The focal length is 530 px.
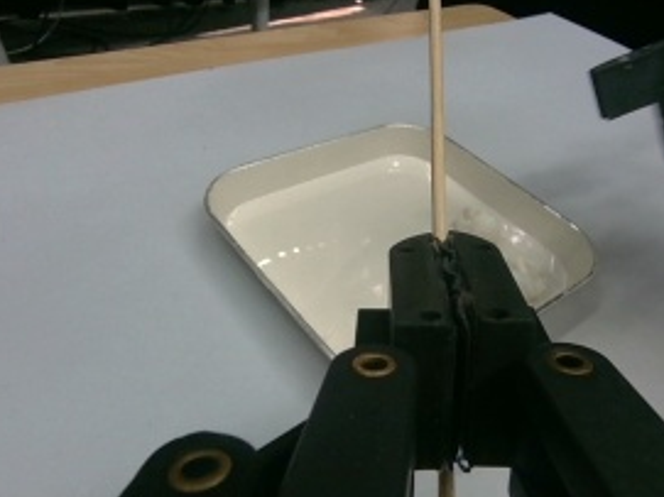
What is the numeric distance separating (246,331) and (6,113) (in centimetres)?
21.5

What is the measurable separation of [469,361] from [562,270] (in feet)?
0.666

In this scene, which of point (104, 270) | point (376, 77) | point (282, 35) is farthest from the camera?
point (282, 35)

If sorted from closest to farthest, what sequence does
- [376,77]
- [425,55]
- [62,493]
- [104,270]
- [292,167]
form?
1. [62,493]
2. [104,270]
3. [292,167]
4. [376,77]
5. [425,55]

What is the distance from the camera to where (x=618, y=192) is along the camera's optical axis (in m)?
0.320

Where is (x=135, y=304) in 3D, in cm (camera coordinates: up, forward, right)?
(-2.3, 22.6, -7.9)

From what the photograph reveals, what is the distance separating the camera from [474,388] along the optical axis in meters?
0.075

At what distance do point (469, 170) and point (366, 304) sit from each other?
0.115 metres

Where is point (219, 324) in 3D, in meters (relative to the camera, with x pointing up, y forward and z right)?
(-0.031, 0.221, -0.045)

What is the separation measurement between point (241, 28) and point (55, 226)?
5.995 ft

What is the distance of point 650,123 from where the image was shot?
398 mm

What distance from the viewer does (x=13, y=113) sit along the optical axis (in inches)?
12.82

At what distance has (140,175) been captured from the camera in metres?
0.292

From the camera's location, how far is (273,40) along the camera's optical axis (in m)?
0.488

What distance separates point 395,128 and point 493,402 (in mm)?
257

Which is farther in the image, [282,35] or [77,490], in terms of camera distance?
[282,35]

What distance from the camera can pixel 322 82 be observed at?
0.392 metres

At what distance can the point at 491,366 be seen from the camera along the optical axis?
2.93 inches

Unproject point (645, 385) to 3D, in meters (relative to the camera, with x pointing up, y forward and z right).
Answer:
(-0.058, 0.211, 0.133)

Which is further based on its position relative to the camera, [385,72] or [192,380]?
[385,72]

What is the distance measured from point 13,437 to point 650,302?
27.2 cm

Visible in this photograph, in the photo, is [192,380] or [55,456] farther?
[192,380]

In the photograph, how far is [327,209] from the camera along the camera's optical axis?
279 mm
